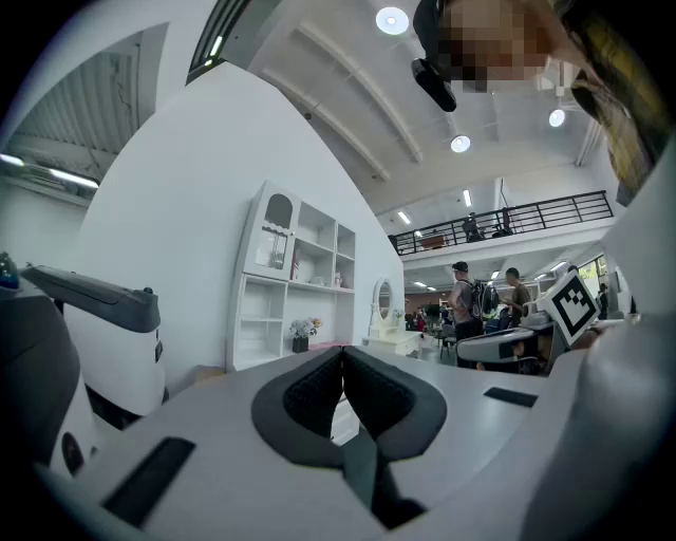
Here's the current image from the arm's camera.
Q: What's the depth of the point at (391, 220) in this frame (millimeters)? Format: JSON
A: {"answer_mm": 5709}
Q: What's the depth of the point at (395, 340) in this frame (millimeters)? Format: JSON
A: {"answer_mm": 1680}
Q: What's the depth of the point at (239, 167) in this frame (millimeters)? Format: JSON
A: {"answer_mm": 1022}
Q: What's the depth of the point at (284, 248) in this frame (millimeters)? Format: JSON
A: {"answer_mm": 995}
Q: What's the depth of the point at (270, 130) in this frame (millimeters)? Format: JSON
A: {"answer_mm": 1243}
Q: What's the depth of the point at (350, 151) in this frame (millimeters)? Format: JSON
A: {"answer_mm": 4562}
